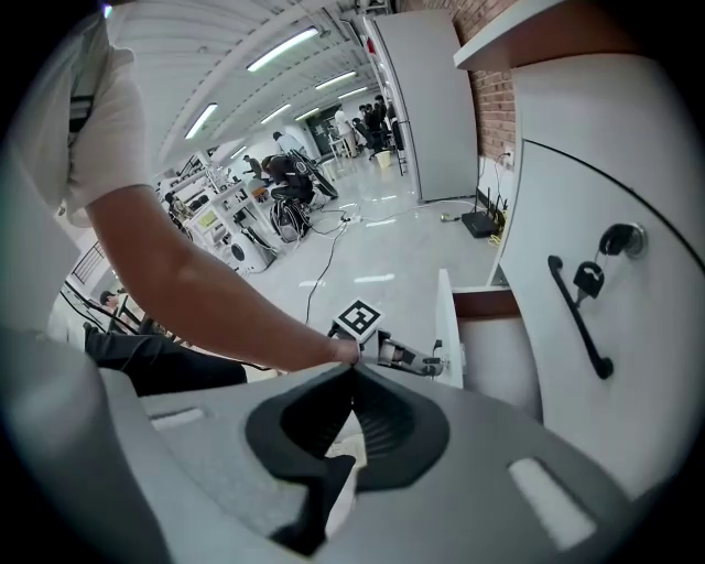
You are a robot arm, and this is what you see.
depth to the spot at pixel x=316, y=351	22 cm
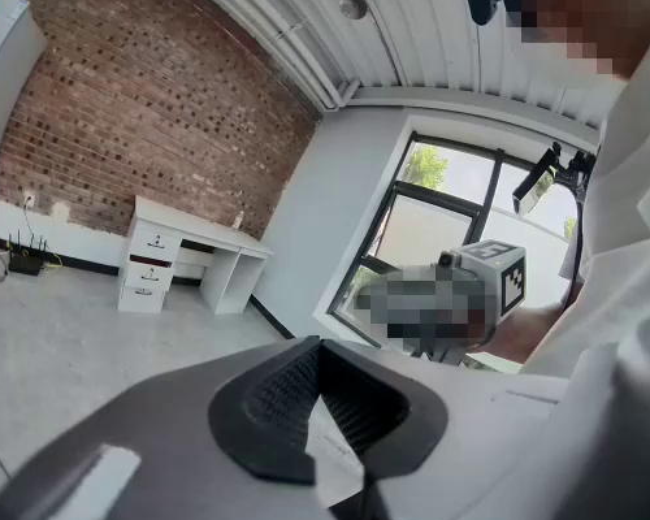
depth to the spot at pixel x=172, y=155	129 cm
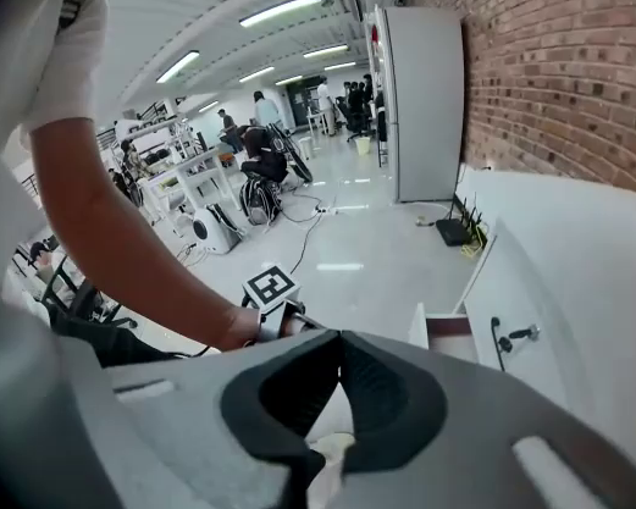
depth to the spot at pixel x=405, y=236	121 cm
